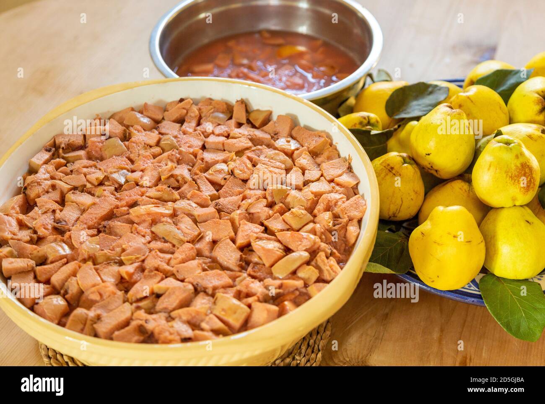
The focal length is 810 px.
Find the depth of the chopped quince piece at (x=299, y=241). [centimeters] Round it.

77 cm

Estimate the distance from the camera to the wicker trivet. [centimeters] Round it.

81 cm

The green leaf at (x=414, y=100) is it farther from camera than the surface at (x=34, y=84)?

no

Distance of the yellow quince fruit at (x=447, y=248) from the lens (centimeters)? Round it.

80 cm

Please tell me the depth of the surface at (x=302, y=264) as seen from the camera. [centimeters] Round it.

75 cm

camera to the surface at (x=317, y=11) distance pls
[centimeters] Round it.

119 cm

What depth does the camera see the surface at (x=114, y=130) at (centimeters)? Round it.

88 cm

